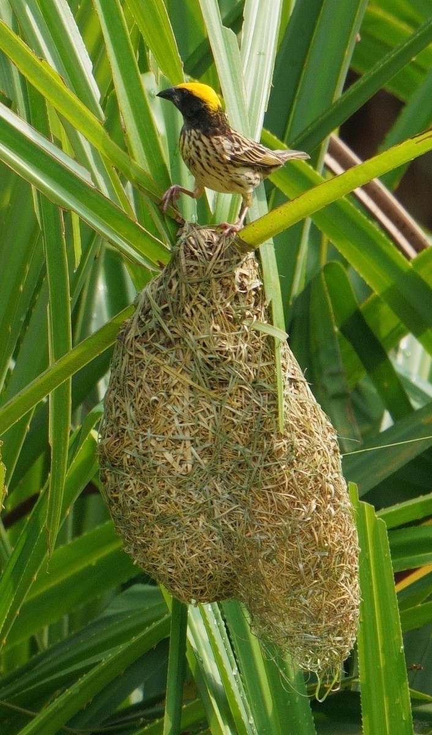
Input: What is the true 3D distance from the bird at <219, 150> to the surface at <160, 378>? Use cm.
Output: roughly 15.7 cm
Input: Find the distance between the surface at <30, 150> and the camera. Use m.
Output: roughly 0.756 m
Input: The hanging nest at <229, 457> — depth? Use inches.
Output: roughly 31.9 in
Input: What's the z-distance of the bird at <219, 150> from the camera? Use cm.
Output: roughly 83.1 cm
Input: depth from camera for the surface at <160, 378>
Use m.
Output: roughly 0.808 m
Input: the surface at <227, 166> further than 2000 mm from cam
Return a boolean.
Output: false
